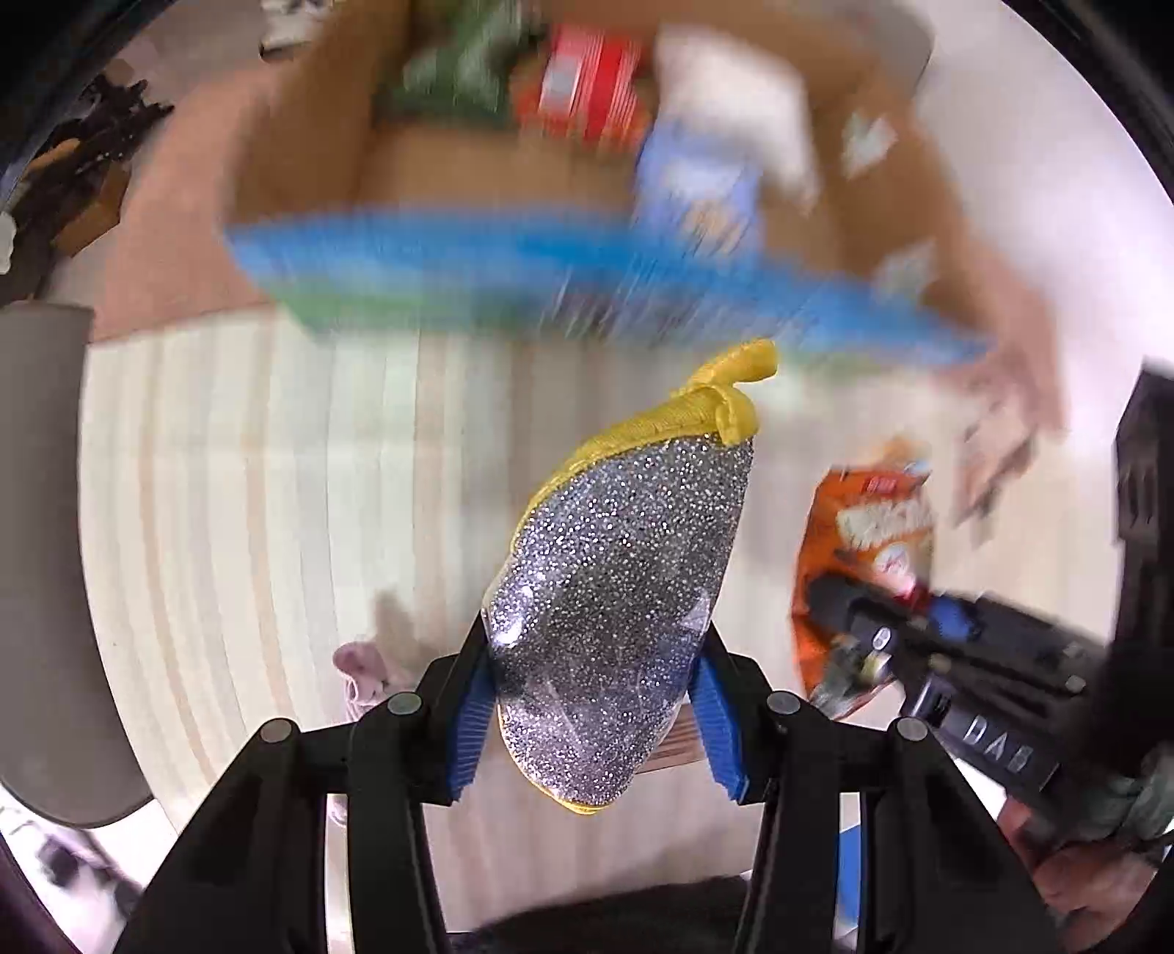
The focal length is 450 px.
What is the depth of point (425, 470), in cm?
19.6
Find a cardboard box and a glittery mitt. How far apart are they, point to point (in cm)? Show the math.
Cardboard box: at (309, 169), depth ~ 12.2 cm
Glittery mitt: at (617, 588), depth ~ 8.7 cm
Gap in the image plane ~ 19.7 cm
Depth gap = 12.2 - 8.7 = 3.5 cm
Distance = sqrt(gap in the image plane**2 + depth gap**2) = sqrt(19.7**2 + 3.5**2) = 20.0 cm
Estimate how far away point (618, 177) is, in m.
0.206
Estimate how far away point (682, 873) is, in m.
0.260
